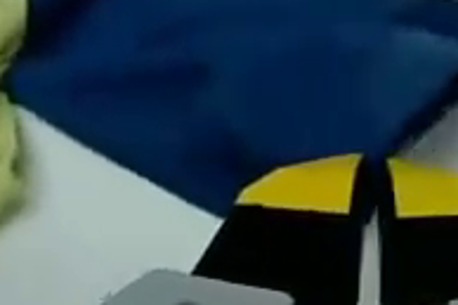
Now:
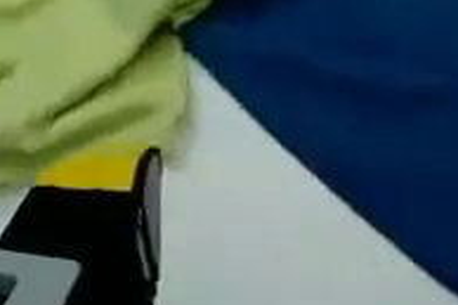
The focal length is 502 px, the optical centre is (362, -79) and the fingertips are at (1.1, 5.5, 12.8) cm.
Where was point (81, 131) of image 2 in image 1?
out of view
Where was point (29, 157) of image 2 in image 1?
out of view
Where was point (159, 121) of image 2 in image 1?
[1, 173]
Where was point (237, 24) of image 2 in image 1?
[45, 58]
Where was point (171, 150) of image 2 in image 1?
[21, 199]
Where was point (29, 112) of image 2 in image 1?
out of view
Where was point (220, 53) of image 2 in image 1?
[37, 90]
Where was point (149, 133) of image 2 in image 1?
out of view
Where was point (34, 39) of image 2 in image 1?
out of view
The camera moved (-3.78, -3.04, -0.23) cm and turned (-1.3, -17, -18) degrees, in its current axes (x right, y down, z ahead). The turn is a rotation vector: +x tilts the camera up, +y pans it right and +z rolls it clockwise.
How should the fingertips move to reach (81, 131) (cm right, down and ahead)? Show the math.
Same point in image 1: out of view, so can't triangulate
Estimated depth ~ 19.5 cm
Right of the camera ~ -13.3 cm
Down from the camera ~ 9.9 cm
From the fingertips = (right, down, depth) - fingertips = (-13.3, 9.9, 19.5) - (1.1, 5.5, 12.8) = (-14.4, 4.4, 6.7) cm
Between the fingers? no
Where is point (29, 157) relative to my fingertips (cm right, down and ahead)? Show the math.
Same point in image 1: out of view, so can't triangulate
Estimated depth ~ 18.7 cm
Right of the camera ~ -16.4 cm
Down from the camera ~ 11.6 cm
From the fingertips = (right, down, depth) - fingertips = (-16.4, 11.6, 18.7) - (1.1, 5.5, 12.8) = (-17.5, 6.1, 5.9) cm
Between the fingers? no
